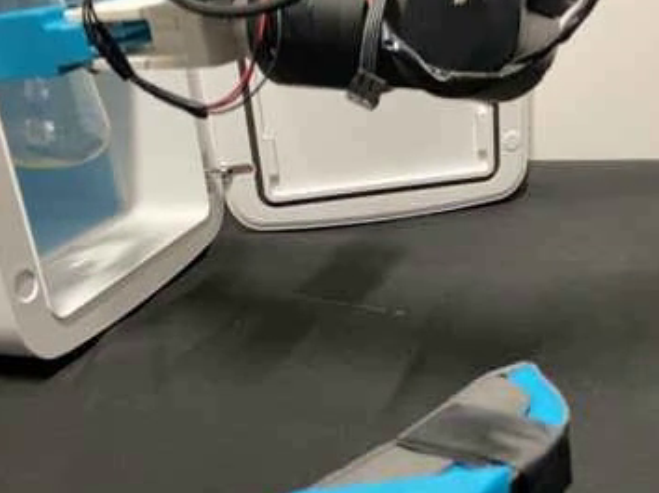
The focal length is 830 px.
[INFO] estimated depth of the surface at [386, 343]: 47.3 centimeters
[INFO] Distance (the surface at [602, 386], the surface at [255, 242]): 33.2 centimeters
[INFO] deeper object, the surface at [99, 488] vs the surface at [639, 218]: The surface at [639, 218]
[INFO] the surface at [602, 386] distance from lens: 40.0 centimeters
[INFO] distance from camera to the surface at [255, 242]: 66.1 centimeters
